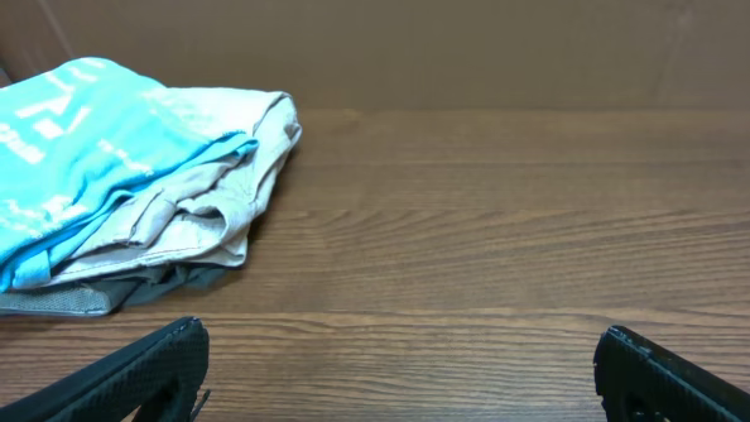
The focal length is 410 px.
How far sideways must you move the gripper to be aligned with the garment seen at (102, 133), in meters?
0.245 meters to the left

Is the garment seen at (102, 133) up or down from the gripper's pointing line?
down

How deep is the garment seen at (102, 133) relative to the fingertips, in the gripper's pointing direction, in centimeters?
about 24.5 centimeters

